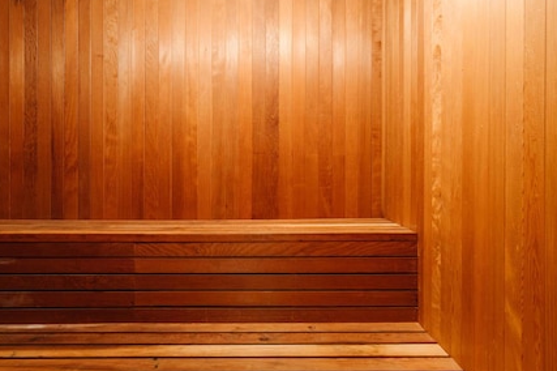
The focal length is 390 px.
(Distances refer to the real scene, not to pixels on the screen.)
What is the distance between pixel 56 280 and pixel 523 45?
2.67 metres

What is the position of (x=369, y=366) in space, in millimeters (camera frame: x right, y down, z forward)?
(439, 871, 1966)

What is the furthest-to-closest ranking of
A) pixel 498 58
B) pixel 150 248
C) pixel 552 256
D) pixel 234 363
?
pixel 150 248 → pixel 234 363 → pixel 498 58 → pixel 552 256

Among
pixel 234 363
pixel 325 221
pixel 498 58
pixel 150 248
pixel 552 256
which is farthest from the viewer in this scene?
pixel 325 221

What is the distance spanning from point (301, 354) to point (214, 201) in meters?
1.40

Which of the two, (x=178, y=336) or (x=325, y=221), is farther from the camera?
(x=325, y=221)

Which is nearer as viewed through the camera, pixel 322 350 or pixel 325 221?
pixel 322 350

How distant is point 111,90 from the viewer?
117 inches

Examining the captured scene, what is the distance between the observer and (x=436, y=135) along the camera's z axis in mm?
2112

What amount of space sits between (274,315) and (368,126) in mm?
1594

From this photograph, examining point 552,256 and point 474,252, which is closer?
point 552,256

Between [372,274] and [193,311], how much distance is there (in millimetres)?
1121

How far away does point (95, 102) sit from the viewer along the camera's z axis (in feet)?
9.77

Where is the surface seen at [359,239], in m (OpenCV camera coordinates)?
(0.49, 0.33, 2.45)

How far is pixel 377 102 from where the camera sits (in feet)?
10.0

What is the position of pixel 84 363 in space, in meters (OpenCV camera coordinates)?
(-0.96, 0.88, 1.94)

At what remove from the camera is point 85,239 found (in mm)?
2374

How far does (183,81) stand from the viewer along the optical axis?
300 centimetres

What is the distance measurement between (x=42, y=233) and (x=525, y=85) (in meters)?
2.61

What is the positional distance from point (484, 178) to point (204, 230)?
163cm

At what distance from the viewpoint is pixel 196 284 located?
242 centimetres

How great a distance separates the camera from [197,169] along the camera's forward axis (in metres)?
3.05

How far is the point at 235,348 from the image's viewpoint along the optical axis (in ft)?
6.98
